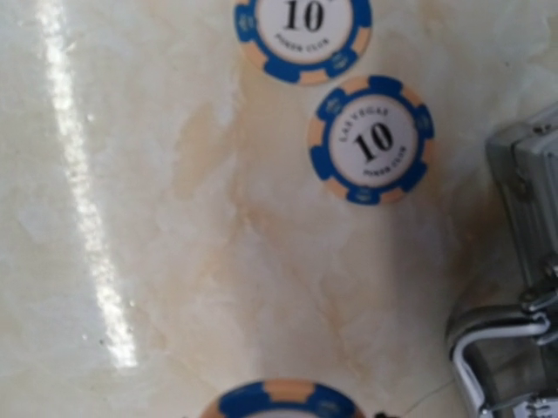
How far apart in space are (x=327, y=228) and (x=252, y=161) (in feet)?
0.105

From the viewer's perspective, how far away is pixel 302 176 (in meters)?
0.135

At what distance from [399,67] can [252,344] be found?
102mm

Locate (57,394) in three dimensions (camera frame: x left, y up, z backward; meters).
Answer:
(0.079, -0.068, -0.145)

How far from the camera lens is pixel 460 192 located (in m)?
0.142

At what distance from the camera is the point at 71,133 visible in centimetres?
12.4

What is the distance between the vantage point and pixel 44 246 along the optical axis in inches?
5.18

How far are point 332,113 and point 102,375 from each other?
118 millimetres

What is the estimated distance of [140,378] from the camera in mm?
147

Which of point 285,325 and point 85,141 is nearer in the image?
point 85,141

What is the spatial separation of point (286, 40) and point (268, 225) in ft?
0.183

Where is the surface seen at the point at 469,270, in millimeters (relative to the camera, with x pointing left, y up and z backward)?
(-69, -22, -150)

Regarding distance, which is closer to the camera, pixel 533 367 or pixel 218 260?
pixel 218 260

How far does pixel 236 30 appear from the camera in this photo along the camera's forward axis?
0.121m

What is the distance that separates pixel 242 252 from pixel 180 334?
3.6 cm

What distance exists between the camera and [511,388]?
0.165 metres

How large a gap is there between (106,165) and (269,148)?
1.93 inches

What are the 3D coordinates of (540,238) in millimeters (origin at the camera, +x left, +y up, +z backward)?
(-83, -9, -127)

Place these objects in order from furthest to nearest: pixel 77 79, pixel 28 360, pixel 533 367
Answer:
pixel 533 367 > pixel 28 360 > pixel 77 79

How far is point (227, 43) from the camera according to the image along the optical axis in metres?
0.123

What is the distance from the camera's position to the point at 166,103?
0.411ft

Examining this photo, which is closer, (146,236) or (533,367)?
(146,236)

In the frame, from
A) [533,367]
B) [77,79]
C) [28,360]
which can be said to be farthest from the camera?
[533,367]
